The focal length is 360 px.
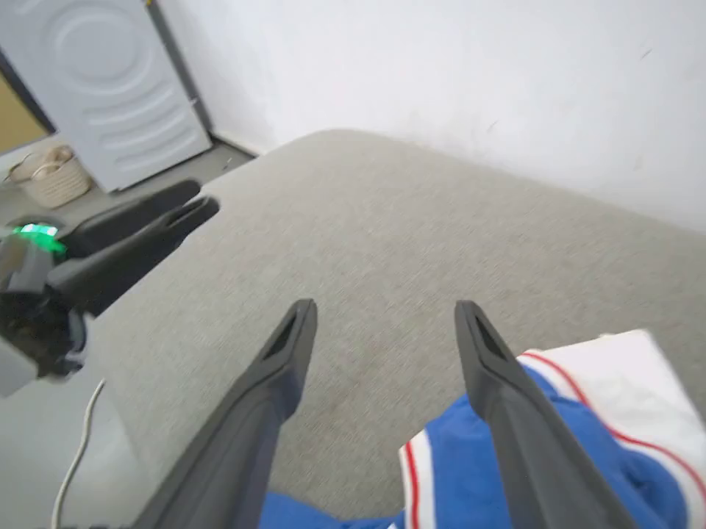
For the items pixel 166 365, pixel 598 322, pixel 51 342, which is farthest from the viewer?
pixel 166 365

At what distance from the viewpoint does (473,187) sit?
1.384ft

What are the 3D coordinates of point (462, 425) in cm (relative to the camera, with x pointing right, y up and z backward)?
(6.2, -9.2, -20.3)

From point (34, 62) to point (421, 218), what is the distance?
58.32 inches

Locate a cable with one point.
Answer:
[84, 434]

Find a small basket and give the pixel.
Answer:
[49,177]

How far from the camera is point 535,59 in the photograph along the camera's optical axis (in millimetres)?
451

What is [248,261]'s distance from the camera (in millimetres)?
392

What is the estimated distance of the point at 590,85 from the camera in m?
0.420

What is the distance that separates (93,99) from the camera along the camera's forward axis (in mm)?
1385

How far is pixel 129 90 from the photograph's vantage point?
146.8 centimetres

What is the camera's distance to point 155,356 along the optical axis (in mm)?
349

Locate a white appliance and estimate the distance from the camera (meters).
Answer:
(101, 81), 1.392 meters

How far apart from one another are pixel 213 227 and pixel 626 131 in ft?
1.723

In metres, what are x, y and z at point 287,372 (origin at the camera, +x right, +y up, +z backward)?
(-0.015, -0.025, -0.084)

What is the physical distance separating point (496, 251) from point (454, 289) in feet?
0.212

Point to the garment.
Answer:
(601,411)

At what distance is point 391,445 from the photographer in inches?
9.02

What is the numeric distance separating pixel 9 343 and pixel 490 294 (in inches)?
11.59

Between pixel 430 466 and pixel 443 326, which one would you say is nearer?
pixel 430 466

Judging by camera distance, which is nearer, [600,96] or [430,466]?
[430,466]
